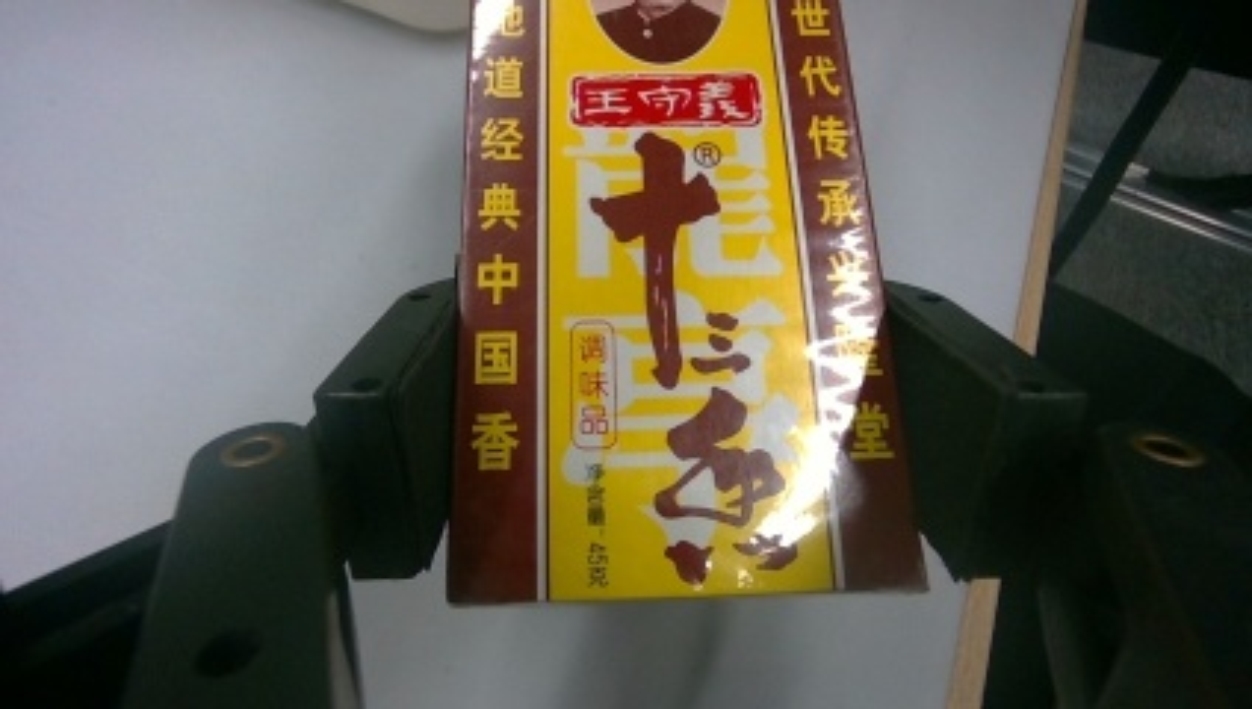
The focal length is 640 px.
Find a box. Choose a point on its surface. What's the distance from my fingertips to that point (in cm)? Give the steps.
Where the fingertips would meet: pixel (654, 327), depth ≈ 10.8 cm
Box: pixel (683, 465), depth ≈ 7.4 cm
Ahead = object depth - fingertip depth = 7.4 - 10.8 = -3.4 cm
Right of the fingertips ≈ 0.2 cm
Down from the fingertips ≈ 1.7 cm
Distance = √(ahead² + right² + down²) = √((-3.4)² + 0.2² + 1.7²) = 3.8 cm
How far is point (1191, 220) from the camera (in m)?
1.031
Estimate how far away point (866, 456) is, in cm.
7.5
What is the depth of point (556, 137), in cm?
8.6
